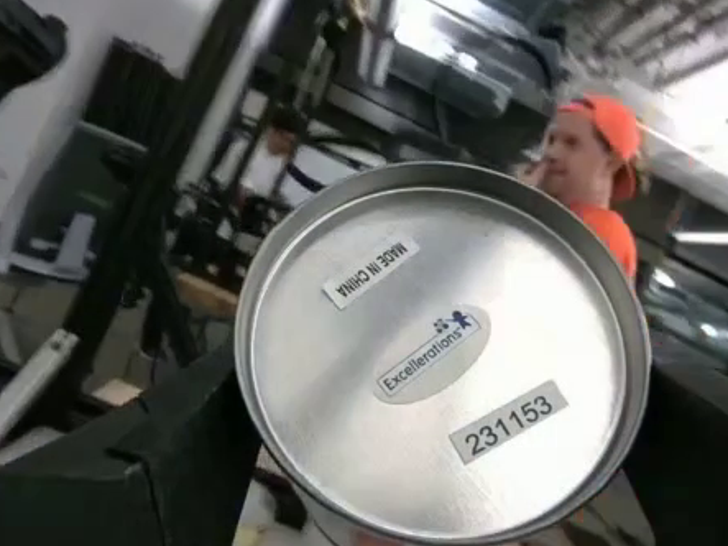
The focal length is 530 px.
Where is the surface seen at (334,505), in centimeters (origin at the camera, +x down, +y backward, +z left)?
(3.3, -7.6, 0.4)

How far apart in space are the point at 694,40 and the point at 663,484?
12.452 ft

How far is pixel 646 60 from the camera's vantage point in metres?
3.375

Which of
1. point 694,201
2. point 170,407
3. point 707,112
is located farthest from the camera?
point 694,201

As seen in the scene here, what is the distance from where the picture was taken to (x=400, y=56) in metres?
3.665

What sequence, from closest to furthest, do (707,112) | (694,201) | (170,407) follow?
(170,407) → (707,112) → (694,201)

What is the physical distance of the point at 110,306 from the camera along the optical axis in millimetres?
617

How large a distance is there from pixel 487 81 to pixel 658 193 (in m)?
1.740

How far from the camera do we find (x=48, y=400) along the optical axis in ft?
2.116

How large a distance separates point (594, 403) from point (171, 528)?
0.064 metres

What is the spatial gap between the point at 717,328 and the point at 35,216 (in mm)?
4495

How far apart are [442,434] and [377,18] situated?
3766 millimetres

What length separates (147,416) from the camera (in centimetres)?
7.1

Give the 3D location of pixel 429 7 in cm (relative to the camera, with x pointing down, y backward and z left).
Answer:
(-181.9, -361.8, -45.6)

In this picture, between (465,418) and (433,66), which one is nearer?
(465,418)

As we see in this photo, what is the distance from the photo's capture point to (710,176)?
154.03 inches

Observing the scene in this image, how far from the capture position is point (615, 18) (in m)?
3.224

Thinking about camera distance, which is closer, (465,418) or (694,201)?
(465,418)

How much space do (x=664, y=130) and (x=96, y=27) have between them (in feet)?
12.722

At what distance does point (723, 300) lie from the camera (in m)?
4.004

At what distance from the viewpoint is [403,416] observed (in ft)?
0.277

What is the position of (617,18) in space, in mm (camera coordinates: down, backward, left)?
(-1584, -3215, -1582)

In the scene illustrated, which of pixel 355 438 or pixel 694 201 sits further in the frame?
pixel 694 201
